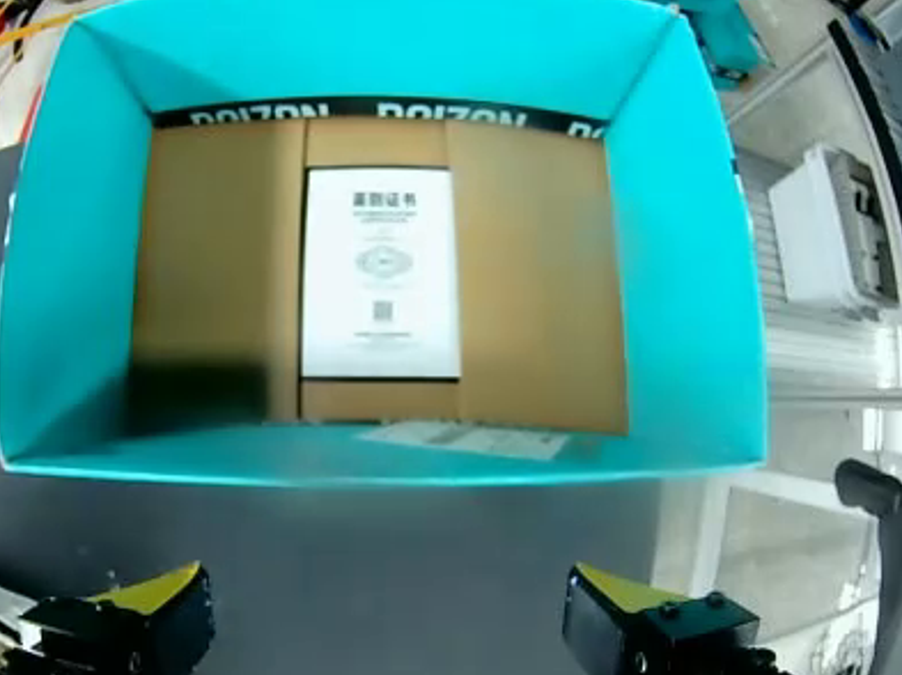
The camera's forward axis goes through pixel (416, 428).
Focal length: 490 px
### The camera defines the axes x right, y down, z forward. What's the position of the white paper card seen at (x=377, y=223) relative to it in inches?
[-0.5, -5.4, 13.6]

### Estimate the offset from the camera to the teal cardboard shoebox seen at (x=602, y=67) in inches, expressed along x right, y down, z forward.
[5.8, -9.4, 10.2]

